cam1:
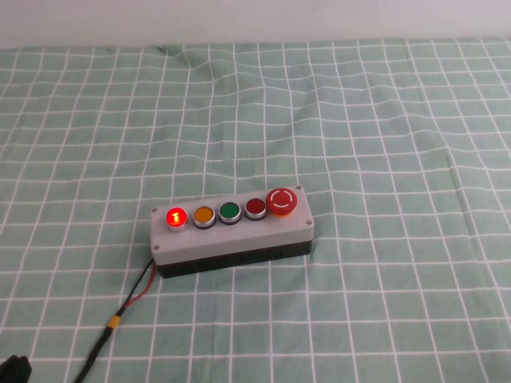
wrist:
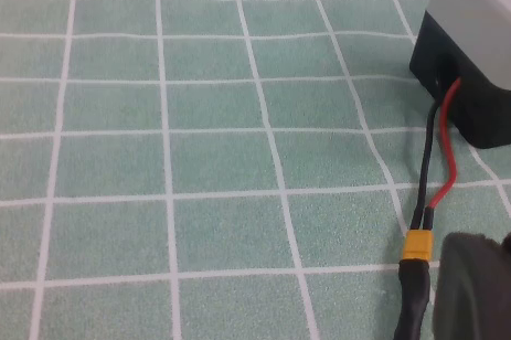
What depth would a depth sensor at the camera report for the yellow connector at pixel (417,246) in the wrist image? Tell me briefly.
Depth: 26.0cm.

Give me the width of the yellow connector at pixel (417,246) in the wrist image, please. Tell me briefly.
I'd estimate 1.0cm.

